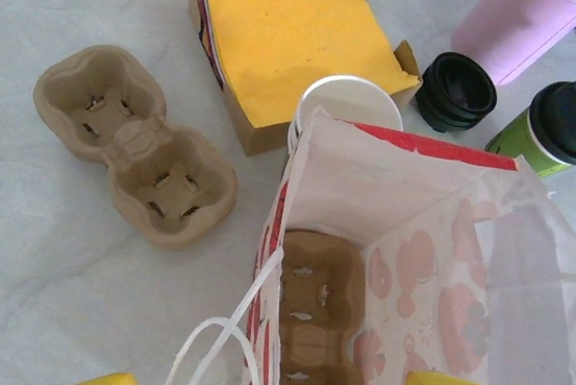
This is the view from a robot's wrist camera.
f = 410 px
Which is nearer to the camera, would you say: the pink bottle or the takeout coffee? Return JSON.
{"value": "takeout coffee"}
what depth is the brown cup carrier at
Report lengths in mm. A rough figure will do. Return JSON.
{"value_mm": 374}
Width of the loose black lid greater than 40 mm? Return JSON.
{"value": true}
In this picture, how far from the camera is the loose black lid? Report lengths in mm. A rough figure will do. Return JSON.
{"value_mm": 489}
